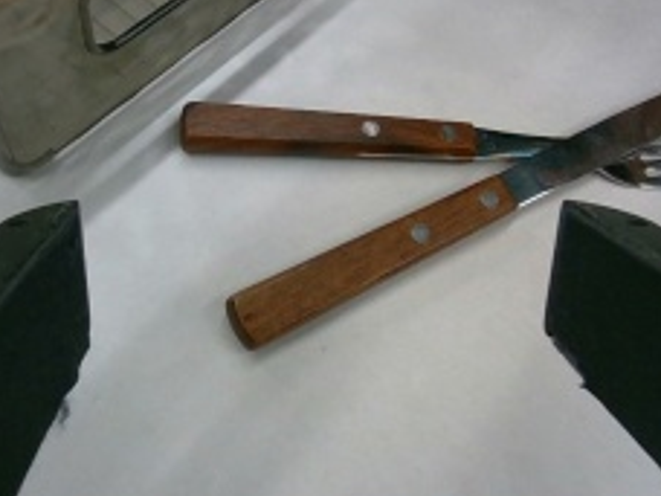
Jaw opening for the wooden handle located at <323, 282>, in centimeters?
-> 1.4 centimeters
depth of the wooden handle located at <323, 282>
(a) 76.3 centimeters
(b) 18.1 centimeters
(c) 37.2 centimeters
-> (b)
